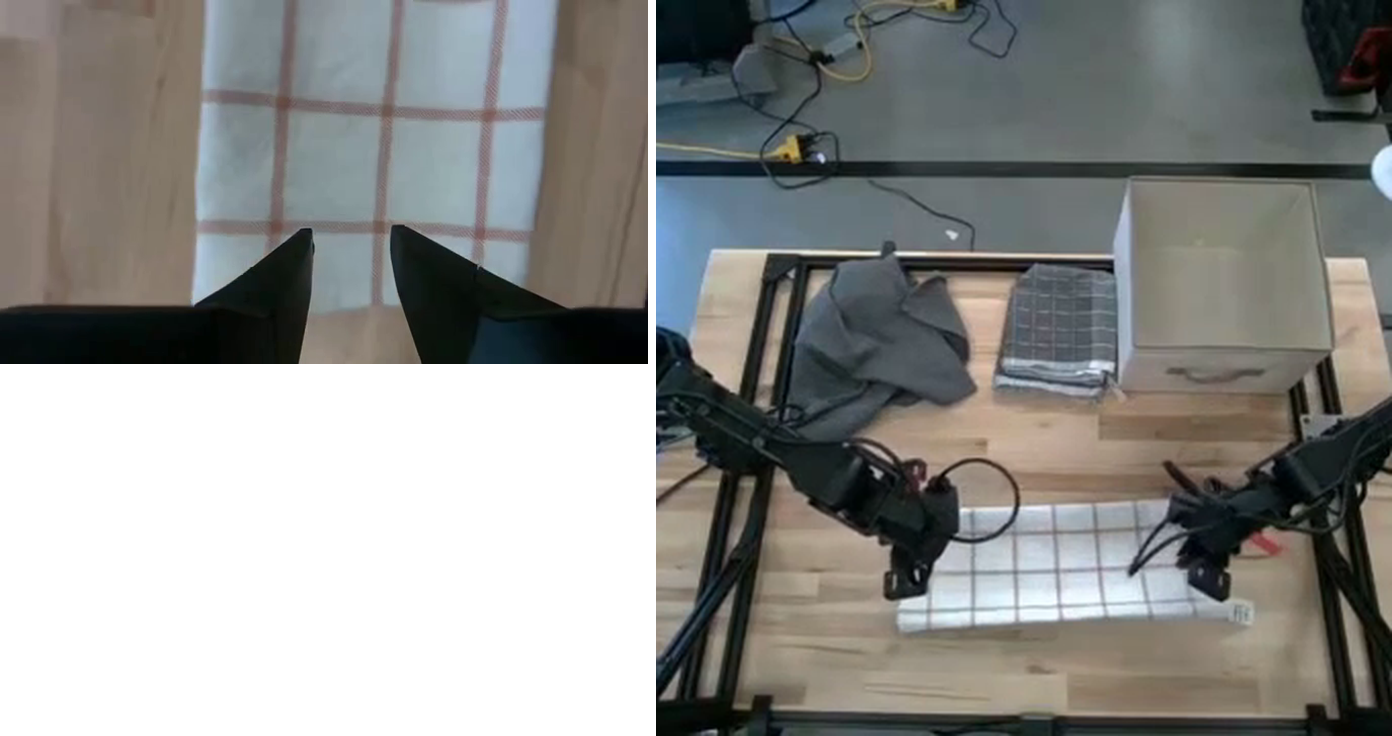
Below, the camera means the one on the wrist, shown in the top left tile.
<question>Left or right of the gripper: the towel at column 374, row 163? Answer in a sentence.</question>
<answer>From the hand's current position, the towel at column 374, row 163 is to the right.</answer>
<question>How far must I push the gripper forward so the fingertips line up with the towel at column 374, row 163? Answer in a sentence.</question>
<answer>The forward distance from the fingertips along the tool axis to the towel at column 374, row 163 is 8.5 centimeters.</answer>
